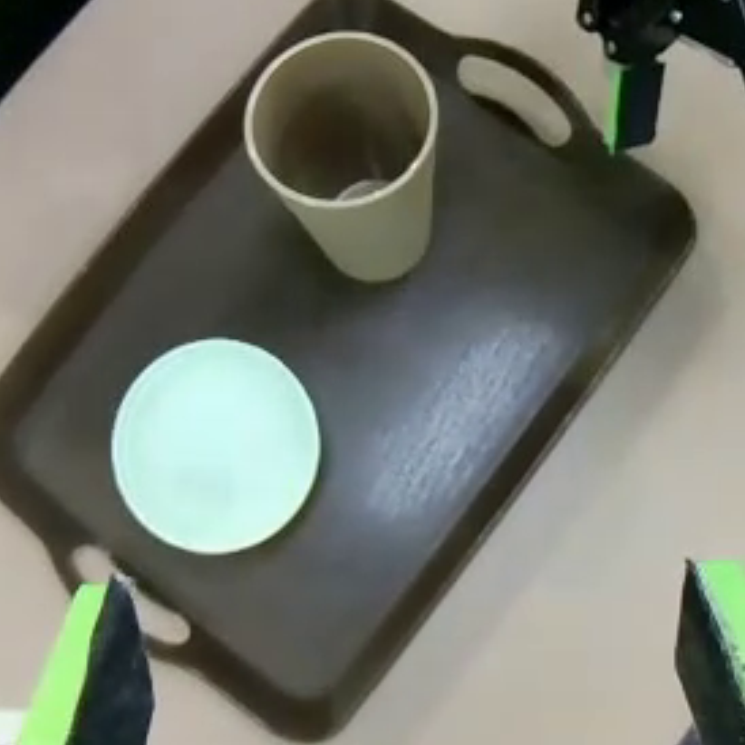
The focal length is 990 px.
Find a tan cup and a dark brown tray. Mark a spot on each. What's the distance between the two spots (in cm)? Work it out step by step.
Tan cup: at (346, 107), depth ≈ 50.7 cm
Dark brown tray: at (449, 373), depth ≈ 57.4 cm
Offset in the image plane ≈ 15.2 cm
Depth offset = 57.4 - 50.7 = 6.7 cm
Distance = sqrt(offset in the image plane^2 + depth offset^2) = sqrt(15.2^2 + 6.7^2) = 16.6 cm
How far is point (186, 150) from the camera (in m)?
0.585
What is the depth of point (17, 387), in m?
0.556
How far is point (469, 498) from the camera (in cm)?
55.7
